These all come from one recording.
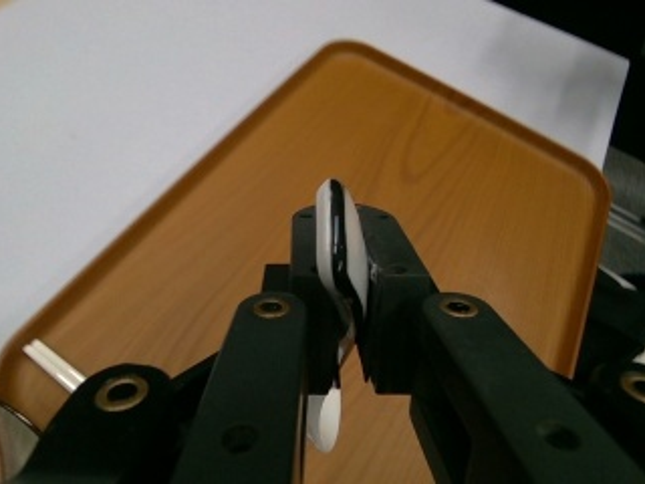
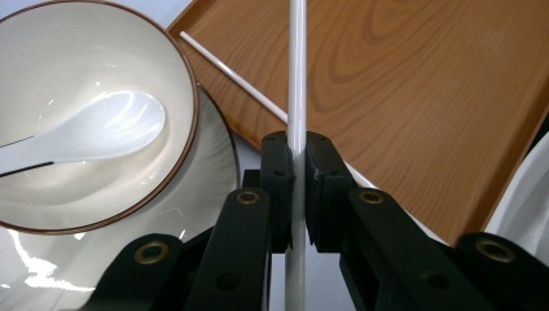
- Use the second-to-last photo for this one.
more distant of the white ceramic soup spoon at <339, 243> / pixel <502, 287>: Pixel <502, 287>.
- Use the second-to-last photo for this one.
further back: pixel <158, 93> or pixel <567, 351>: Pixel <158, 93>.
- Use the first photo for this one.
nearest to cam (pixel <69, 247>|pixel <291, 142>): Pixel <69, 247>.
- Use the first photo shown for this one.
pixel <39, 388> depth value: 21.1 cm.
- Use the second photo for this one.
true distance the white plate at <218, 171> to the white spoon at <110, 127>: 7.0 cm.
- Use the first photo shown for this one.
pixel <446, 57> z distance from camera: 43.1 cm.
